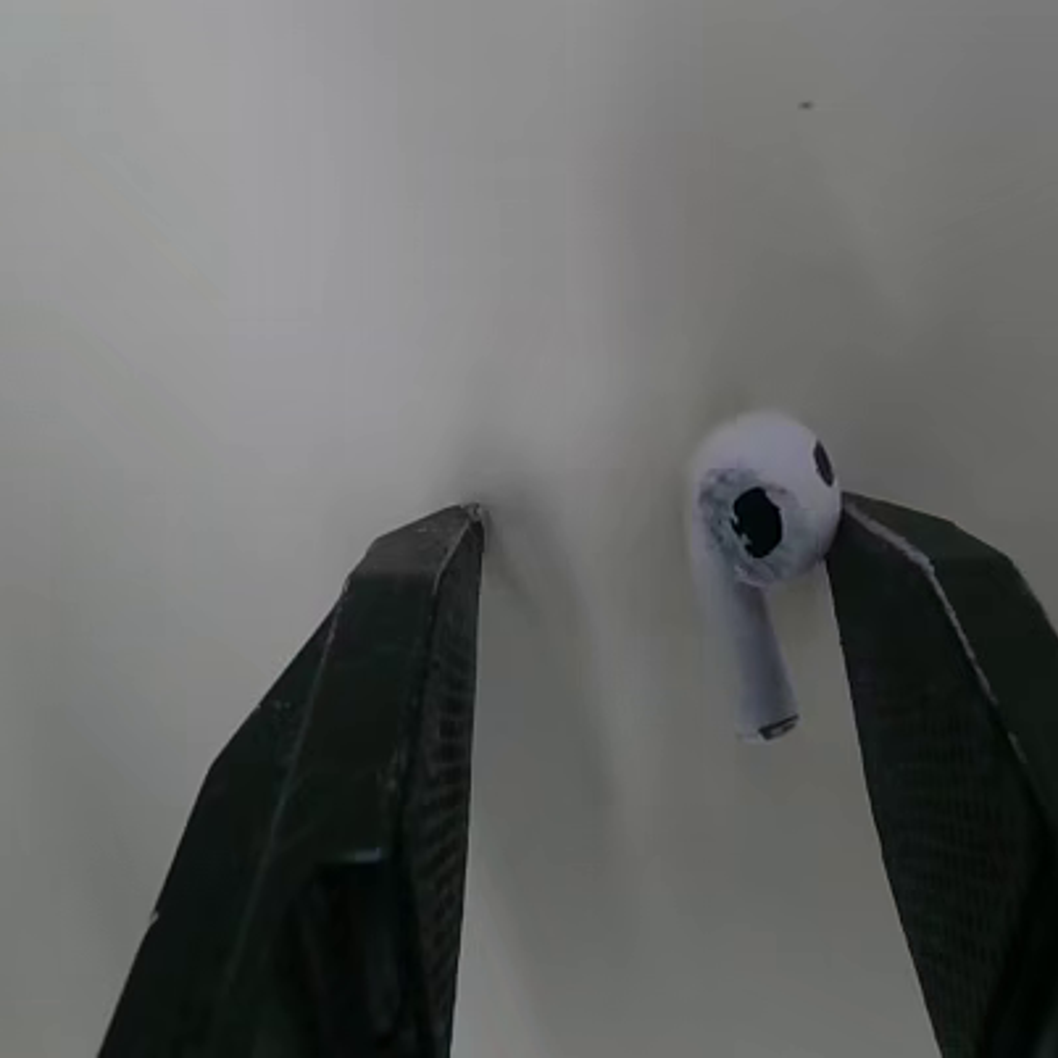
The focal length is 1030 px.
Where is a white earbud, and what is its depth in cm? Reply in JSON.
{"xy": [761, 477], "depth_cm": 9.3}
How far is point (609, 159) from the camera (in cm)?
9.4
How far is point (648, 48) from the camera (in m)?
0.092
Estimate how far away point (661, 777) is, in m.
0.109
